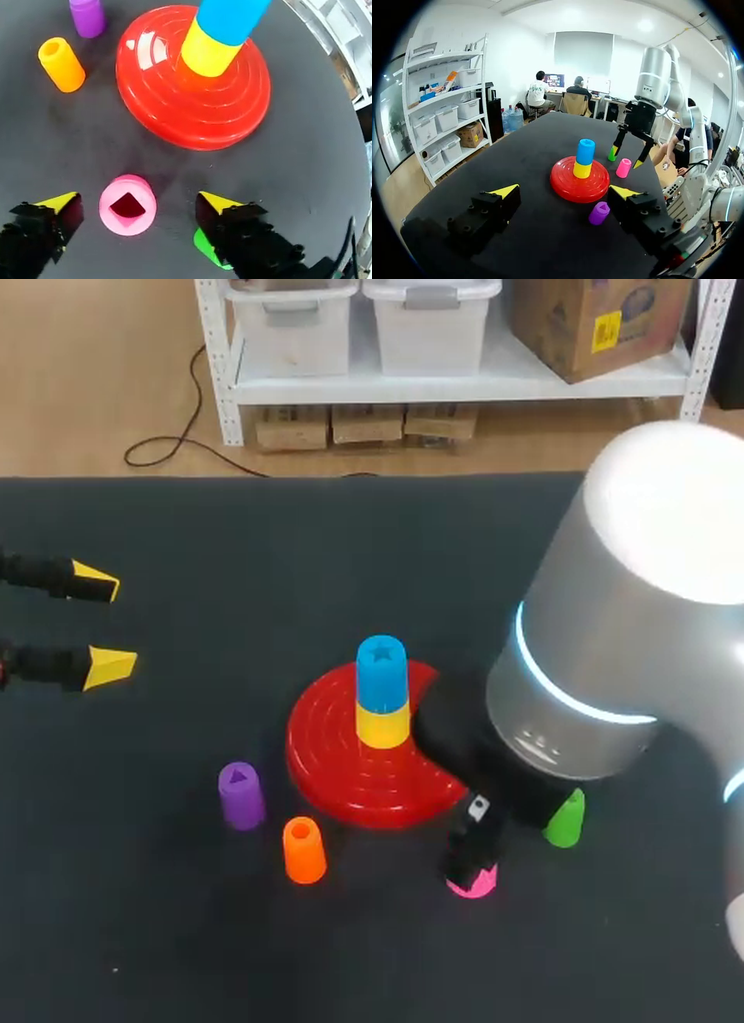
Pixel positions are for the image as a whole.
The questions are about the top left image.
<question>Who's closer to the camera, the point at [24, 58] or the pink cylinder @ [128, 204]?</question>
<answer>The closer one is the pink cylinder @ [128, 204].</answer>
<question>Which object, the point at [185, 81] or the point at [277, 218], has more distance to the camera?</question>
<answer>I think the point at [277, 218].</answer>
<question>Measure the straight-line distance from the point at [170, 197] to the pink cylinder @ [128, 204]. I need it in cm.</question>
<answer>Somewhere around 6.3 centimetres.</answer>
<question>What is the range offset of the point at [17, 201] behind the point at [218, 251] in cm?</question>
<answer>Around 3.2 centimetres, I think.</answer>
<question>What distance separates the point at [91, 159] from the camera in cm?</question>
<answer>It's roughly 14.3 centimetres from the lens.</answer>
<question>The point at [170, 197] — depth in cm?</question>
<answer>Its depth is about 15.6 centimetres.</answer>
